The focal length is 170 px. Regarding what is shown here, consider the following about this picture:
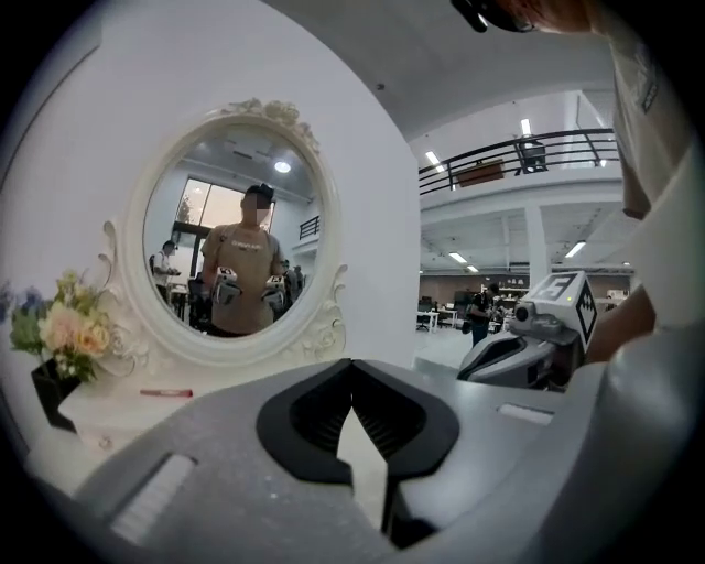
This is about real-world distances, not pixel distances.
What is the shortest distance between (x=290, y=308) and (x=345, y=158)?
57.9 cm

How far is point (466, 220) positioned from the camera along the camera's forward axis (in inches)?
99.00

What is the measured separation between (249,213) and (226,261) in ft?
0.467

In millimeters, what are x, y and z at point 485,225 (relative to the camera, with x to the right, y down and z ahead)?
(2453, -1010, 2520)

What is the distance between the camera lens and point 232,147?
320 mm

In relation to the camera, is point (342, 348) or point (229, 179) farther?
point (342, 348)

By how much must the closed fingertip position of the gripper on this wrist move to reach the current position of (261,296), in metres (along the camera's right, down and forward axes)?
(-0.247, -0.008, 0.291)

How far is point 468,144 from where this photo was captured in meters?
3.335

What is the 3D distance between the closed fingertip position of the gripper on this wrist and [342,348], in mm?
459

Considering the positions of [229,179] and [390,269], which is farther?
[390,269]

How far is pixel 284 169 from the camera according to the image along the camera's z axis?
428 millimetres

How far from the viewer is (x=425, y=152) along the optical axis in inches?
162.94

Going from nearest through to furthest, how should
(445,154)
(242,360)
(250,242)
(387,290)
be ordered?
(242,360) → (250,242) → (387,290) → (445,154)

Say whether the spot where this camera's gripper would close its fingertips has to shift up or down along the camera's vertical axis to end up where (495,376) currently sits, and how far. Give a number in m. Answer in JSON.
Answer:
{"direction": "down", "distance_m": 0.037}

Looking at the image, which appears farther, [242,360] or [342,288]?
[342,288]

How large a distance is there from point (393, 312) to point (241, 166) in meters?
0.803

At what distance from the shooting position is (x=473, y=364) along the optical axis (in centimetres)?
14.3

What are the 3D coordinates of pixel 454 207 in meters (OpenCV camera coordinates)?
(1.735, -1.234, 2.453)

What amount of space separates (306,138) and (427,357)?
343.3 centimetres

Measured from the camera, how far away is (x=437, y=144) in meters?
3.733

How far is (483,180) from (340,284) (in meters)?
3.409

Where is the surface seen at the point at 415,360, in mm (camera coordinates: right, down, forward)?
(1119, 1452, 2681)

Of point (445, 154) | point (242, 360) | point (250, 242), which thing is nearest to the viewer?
point (242, 360)

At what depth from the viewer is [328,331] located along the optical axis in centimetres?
49.6

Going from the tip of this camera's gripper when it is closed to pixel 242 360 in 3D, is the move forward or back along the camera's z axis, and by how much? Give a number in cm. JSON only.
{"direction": "forward", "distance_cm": 21.5}

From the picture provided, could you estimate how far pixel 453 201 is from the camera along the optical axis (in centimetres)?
241.1

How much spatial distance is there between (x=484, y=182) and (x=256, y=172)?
3.488 meters
